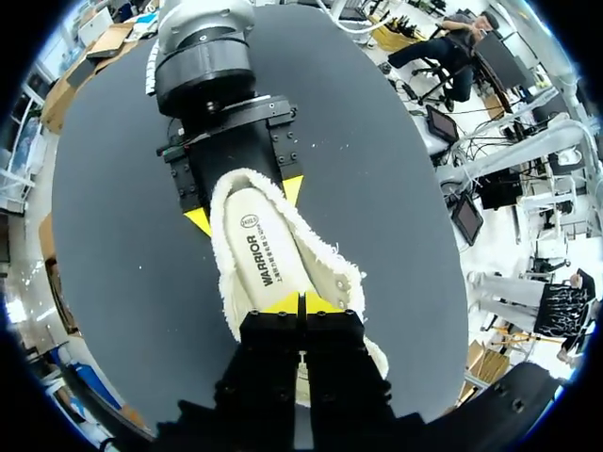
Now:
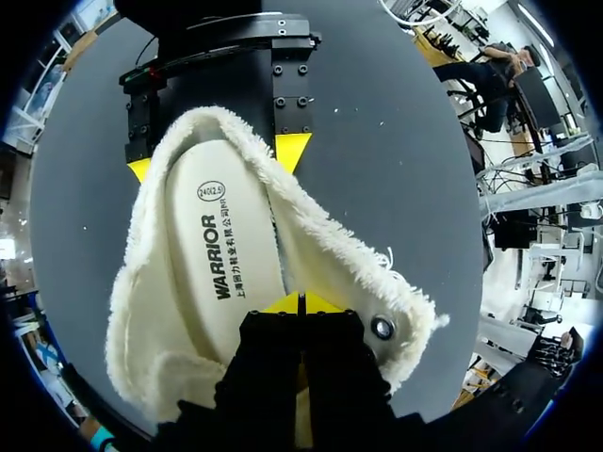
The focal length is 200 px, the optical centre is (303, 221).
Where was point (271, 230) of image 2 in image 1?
[291, 238]
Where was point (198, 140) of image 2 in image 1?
[234, 190]
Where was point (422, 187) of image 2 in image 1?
[386, 185]
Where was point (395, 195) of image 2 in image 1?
[366, 196]
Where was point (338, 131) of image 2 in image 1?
[319, 162]
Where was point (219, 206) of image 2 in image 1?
[256, 229]
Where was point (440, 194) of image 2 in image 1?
[401, 186]
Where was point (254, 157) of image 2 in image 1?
[274, 198]
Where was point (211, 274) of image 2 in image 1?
[258, 271]
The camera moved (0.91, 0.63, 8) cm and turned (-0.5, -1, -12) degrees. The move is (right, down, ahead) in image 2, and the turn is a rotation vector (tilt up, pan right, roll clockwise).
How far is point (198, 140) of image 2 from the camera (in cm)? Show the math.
Same point in image 1: (234, 190)
Lens distortion: too large to triangulate
Estimated depth ~ 9.8 cm
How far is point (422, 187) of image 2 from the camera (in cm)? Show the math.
Same point in image 1: (386, 185)
Lens distortion: too large to triangulate
Estimated depth ~ 16.0 cm
